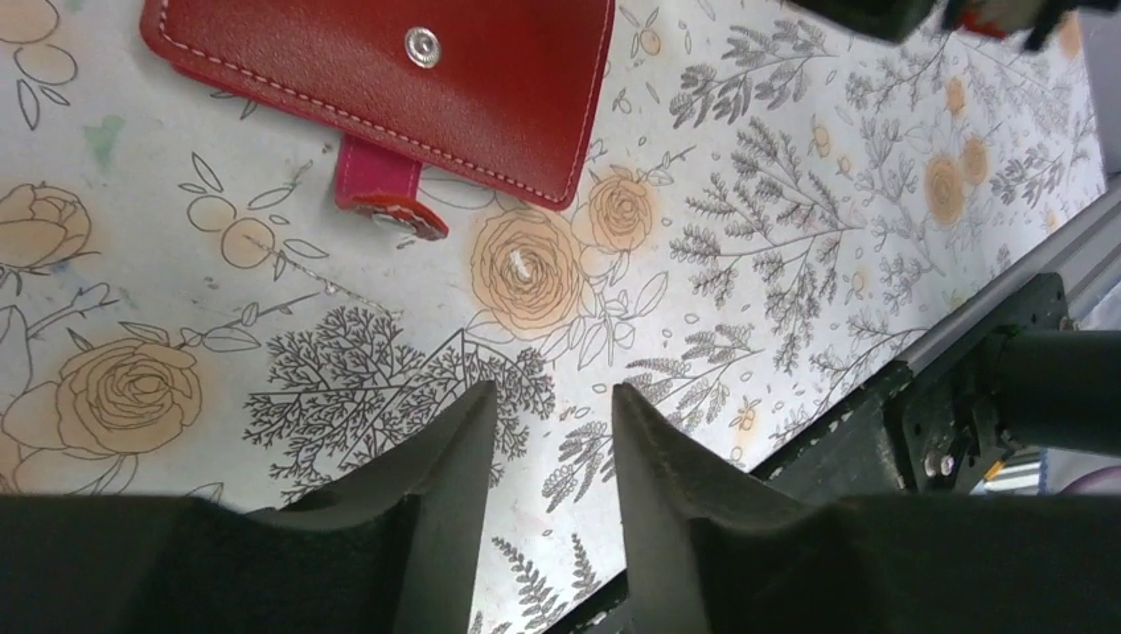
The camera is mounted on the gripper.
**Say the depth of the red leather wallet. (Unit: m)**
around 0.154 metres

